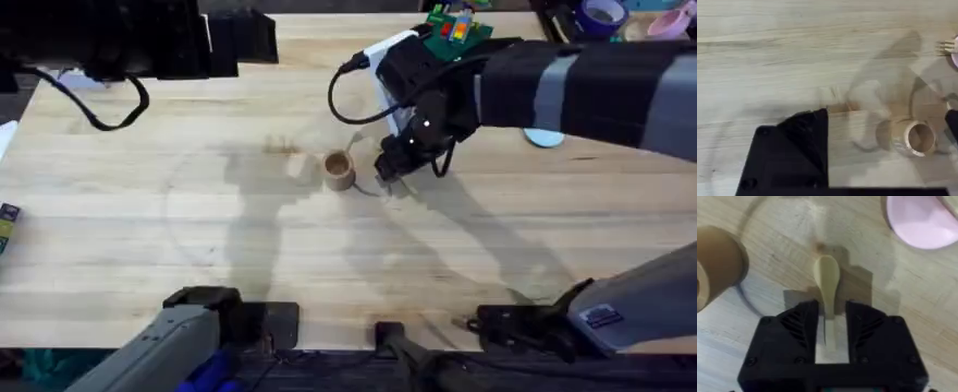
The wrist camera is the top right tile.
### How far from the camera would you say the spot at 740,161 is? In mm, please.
Around 425 mm.

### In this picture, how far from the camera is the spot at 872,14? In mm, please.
Roughly 488 mm.

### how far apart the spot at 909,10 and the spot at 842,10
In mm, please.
132 mm or so.

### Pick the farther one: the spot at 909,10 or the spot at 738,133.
It's the spot at 909,10.

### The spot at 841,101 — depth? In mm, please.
It's about 460 mm away.

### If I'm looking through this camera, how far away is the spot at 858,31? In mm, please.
479 mm from the camera.

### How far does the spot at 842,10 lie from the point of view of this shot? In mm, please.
Roughly 480 mm.

